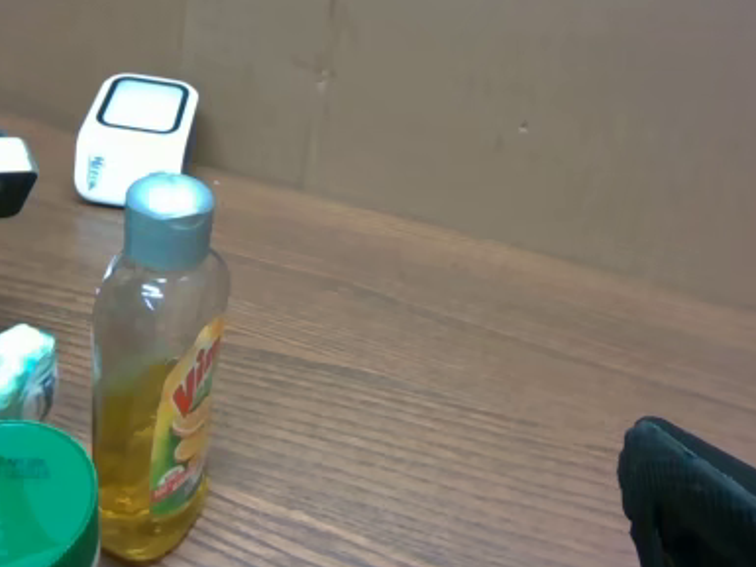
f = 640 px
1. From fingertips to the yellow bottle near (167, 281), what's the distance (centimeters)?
13.9
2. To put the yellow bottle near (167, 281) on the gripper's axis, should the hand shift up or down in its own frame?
down
